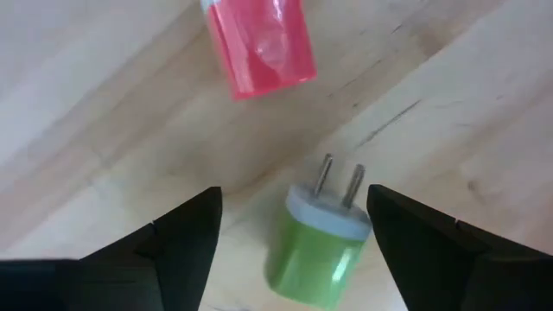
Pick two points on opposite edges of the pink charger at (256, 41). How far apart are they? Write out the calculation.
Actual size ≈ 2.9 cm
Endpoints: (217, 50), (307, 31)
Size in pixels = sqrt((307 - 217)^2 + (50 - 31)^2) = 92 px
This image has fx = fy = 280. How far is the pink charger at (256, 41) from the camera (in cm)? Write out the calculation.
Depth = focal length * actual size / size in pixels = 280 * 2.9 / 92 = 8.8 cm
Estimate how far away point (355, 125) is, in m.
0.120
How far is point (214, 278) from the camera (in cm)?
12.7
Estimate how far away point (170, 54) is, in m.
0.110
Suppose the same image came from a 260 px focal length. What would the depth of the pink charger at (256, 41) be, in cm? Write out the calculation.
Depth = focal length * actual size / size in pixels = 260 * 2.9 / 92 = 8.2 cm
